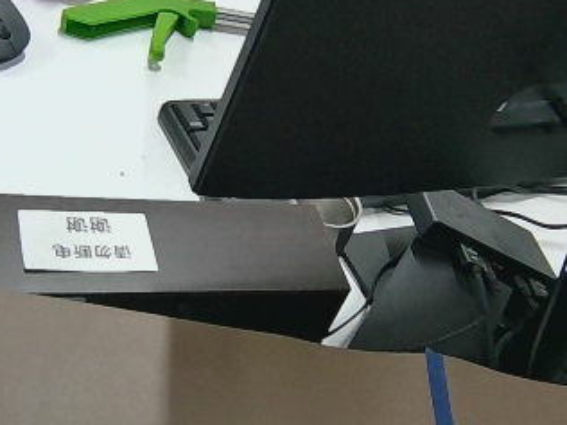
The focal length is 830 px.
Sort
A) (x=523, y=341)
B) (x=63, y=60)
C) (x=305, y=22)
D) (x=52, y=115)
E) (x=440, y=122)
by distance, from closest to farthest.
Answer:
(x=305, y=22)
(x=440, y=122)
(x=523, y=341)
(x=52, y=115)
(x=63, y=60)

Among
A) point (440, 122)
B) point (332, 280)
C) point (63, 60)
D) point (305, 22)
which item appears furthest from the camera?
point (63, 60)

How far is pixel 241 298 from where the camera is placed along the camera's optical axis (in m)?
0.514

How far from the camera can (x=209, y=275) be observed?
50.9 centimetres

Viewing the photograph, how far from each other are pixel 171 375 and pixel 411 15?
211 millimetres

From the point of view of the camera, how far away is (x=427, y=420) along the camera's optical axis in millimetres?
435

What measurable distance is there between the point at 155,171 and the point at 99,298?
0.209 m

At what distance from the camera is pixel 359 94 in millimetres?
438

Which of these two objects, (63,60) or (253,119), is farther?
(63,60)

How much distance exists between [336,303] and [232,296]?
76 mm

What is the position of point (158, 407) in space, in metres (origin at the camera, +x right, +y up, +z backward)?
(-0.059, -0.093, -0.390)

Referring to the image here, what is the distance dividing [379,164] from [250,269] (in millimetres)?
106

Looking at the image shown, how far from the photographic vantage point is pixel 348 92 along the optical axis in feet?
1.422

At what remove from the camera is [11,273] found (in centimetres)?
46.1

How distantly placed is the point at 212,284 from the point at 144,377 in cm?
11.4

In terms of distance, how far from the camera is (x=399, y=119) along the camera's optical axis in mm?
466

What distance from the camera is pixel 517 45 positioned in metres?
0.454

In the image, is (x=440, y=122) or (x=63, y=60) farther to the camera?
(x=63, y=60)

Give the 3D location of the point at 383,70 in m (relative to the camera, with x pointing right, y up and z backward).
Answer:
(0.051, 0.073, -0.429)

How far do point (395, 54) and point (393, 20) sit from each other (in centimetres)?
2.4

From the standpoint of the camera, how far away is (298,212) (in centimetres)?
58.1

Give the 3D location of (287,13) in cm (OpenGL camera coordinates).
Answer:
(0.2, 9.0, -37.7)

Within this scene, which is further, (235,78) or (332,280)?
(332,280)
